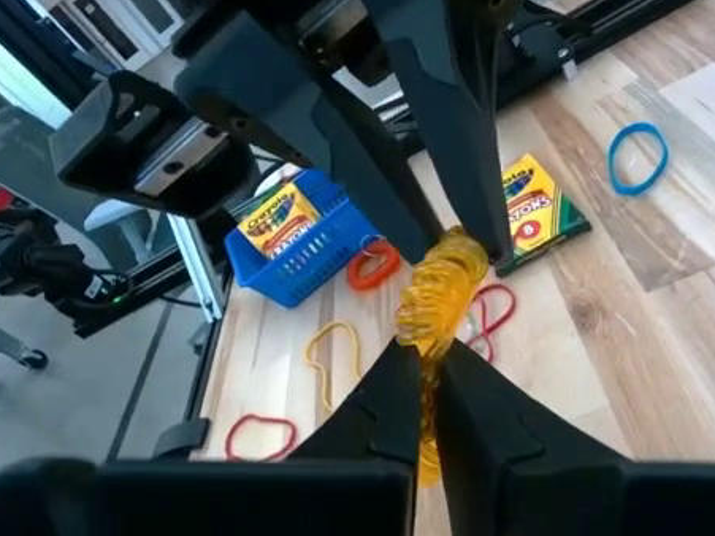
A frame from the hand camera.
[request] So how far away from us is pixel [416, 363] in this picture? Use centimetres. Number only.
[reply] 8.8
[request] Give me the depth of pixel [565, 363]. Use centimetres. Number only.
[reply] 29.1
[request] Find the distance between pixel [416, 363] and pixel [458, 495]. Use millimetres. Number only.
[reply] 22
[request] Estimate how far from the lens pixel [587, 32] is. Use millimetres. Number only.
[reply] 480
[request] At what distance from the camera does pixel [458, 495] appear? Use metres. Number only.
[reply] 0.076
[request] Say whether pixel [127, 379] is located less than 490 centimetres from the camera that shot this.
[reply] Yes.
